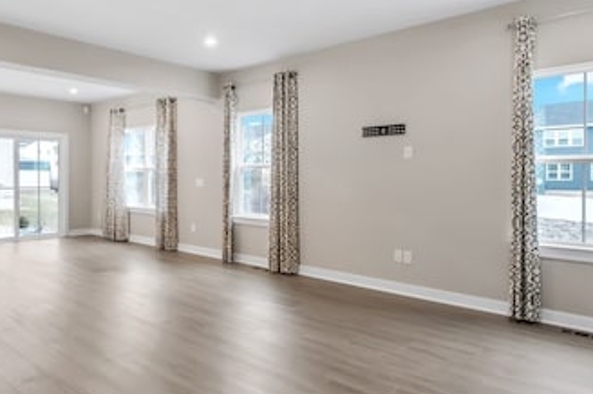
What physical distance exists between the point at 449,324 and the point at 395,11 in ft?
9.89

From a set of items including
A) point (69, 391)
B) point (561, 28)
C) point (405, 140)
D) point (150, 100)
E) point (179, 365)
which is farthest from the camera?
point (150, 100)

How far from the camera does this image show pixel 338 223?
577 cm

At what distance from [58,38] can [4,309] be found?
9.95 feet

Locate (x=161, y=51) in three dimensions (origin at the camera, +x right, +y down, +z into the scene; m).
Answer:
(-1.80, -1.91, 5.59)

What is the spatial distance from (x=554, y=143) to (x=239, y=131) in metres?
3.97

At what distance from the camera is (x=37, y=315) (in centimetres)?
382

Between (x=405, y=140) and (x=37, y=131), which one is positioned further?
(x=37, y=131)

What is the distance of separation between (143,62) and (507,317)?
5.09m

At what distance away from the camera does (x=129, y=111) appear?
8560 millimetres

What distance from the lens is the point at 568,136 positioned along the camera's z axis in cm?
444

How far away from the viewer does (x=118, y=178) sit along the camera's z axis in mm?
8567

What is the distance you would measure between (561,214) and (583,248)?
0.33 metres

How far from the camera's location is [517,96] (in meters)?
4.50

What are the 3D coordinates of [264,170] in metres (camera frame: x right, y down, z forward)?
(-0.54, -0.40, 6.70)

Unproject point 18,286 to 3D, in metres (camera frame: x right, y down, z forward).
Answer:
(-3.24, 1.04, 4.76)

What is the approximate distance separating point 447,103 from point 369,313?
230 cm

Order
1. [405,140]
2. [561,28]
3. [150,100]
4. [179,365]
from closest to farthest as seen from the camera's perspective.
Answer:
1. [179,365]
2. [561,28]
3. [405,140]
4. [150,100]

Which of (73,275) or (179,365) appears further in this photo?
(73,275)

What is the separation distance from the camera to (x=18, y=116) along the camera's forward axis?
8.09m

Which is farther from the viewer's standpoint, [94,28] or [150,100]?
[150,100]

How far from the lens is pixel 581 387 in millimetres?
3191

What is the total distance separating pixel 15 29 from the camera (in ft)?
14.2
